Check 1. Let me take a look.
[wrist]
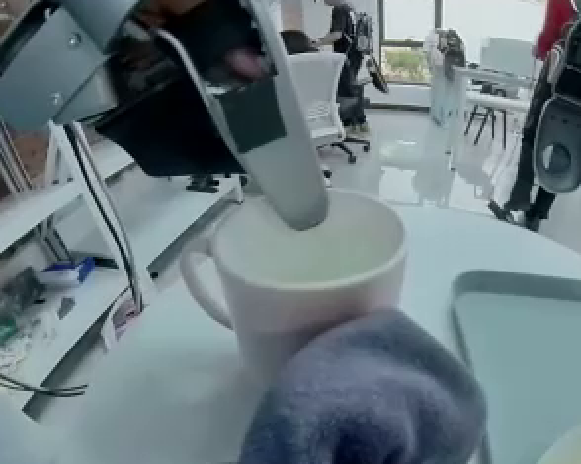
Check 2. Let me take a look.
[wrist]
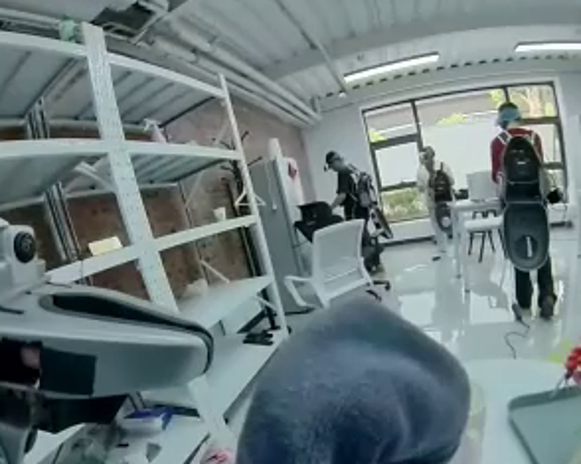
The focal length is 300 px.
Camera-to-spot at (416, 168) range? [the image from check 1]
~2284 millimeters

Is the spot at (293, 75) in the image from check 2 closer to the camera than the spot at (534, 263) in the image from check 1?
no

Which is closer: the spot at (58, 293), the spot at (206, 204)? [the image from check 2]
the spot at (58, 293)

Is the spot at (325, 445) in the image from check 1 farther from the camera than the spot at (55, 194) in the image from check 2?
no

